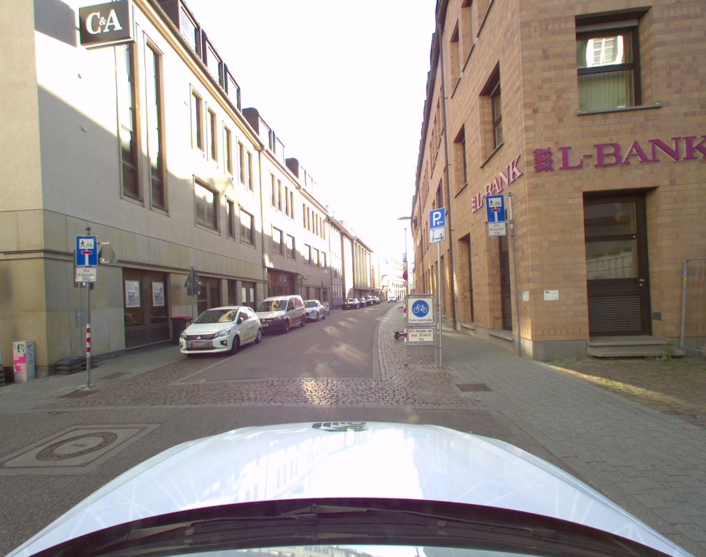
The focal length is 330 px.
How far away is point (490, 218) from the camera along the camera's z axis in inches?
315

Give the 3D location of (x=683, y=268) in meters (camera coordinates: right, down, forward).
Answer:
(6.74, -0.19, 7.24)

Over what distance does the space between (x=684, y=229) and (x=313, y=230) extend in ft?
104

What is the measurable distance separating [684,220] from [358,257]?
55927mm

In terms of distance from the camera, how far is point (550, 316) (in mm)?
7429

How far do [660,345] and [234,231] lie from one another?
58.2 feet

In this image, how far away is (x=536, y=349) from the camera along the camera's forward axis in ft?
24.3

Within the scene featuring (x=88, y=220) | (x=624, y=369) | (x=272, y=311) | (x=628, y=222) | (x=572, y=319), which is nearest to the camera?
(x=624, y=369)

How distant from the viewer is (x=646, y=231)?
7.73 m

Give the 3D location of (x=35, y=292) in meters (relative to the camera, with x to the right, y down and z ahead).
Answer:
(-7.65, 0.32, 7.57)

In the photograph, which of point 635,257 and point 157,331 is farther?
point 157,331

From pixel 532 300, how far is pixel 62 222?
37.6 ft

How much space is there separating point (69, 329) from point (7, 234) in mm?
2626

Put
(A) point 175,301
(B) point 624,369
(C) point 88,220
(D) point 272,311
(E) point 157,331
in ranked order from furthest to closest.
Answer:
1. (D) point 272,311
2. (A) point 175,301
3. (E) point 157,331
4. (C) point 88,220
5. (B) point 624,369

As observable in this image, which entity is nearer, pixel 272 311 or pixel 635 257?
pixel 635 257

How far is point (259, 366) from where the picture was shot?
766 centimetres

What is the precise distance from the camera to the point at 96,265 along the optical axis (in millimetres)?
6772

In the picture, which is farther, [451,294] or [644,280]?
[451,294]

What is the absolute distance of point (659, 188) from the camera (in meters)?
7.48

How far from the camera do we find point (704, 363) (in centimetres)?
647

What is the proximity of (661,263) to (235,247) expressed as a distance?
17197mm

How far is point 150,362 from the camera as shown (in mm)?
8963

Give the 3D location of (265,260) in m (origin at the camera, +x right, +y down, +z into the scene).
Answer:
(-6.15, -1.24, 23.02)
